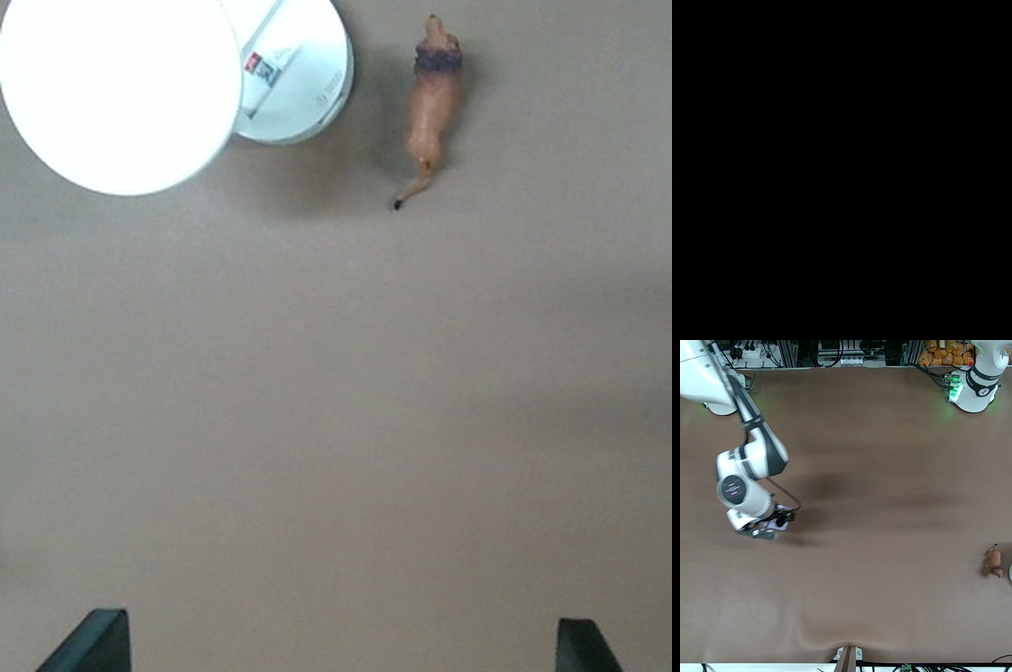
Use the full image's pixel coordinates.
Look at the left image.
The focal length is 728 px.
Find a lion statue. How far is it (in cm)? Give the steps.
Pixel: (431, 101)
Endpoints: (423, 189), (444, 28)
Apparent size = √((444 - 423)² + (189 - 28)²) = 162 px
Physical size ≈ 11.6 cm
Depth = focal length · physical size / apparent size = 728 · 11.6 / 162 = 52.1 cm
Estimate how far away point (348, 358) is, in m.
0.603
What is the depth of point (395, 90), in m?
0.553
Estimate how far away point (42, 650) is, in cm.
68.9
